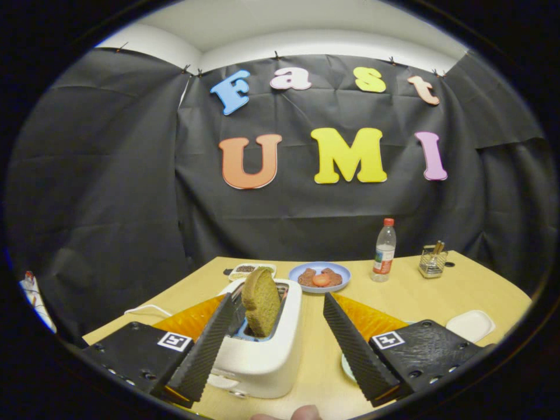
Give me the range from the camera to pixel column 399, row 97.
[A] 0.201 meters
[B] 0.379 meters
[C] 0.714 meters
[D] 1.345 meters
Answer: [C] 0.714 meters
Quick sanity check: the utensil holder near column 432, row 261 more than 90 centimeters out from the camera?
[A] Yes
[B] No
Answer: [B] No
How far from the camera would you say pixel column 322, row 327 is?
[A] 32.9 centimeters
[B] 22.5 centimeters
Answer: [A] 32.9 centimeters
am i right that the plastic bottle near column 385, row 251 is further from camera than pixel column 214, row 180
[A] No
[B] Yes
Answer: [A] No
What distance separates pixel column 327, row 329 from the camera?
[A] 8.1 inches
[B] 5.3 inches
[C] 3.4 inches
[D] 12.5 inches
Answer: [D] 12.5 inches
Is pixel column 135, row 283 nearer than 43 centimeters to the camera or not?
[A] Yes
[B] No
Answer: [B] No
